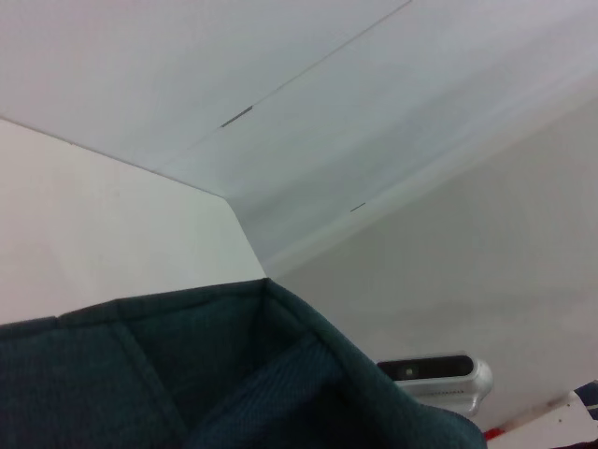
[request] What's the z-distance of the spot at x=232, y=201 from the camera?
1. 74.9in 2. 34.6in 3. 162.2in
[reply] 2.
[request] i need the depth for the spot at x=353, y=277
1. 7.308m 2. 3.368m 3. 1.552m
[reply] 3.
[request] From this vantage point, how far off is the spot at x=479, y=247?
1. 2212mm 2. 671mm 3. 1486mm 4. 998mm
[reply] 3.
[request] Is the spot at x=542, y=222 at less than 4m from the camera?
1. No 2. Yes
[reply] 2.
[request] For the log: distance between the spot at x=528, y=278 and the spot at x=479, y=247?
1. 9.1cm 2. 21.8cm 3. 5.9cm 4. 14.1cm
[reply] 4.
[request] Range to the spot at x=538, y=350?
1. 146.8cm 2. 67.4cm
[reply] 1.
